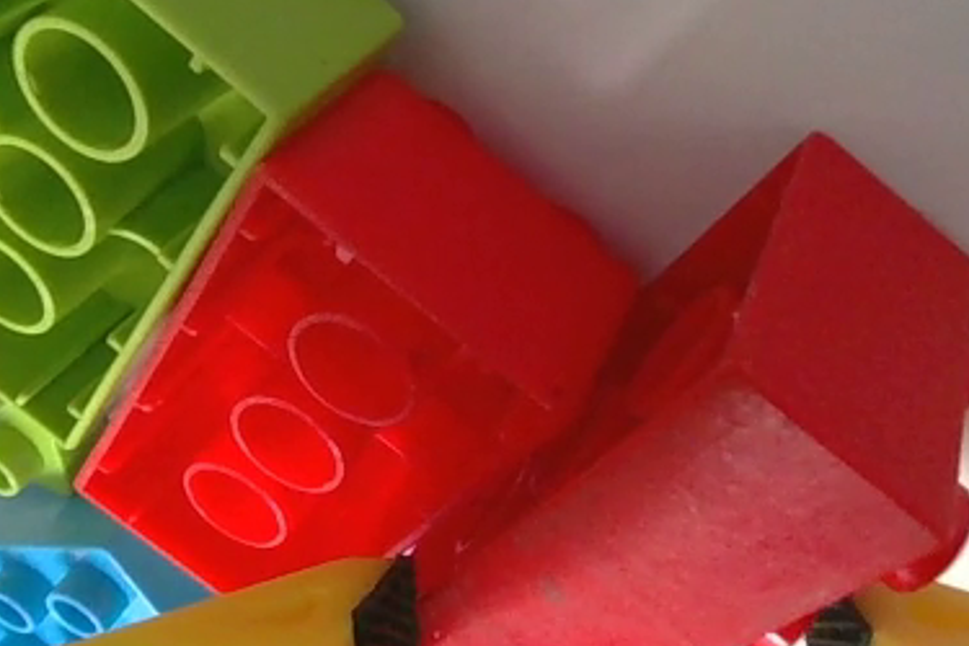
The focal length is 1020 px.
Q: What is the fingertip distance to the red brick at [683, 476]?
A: 3 cm
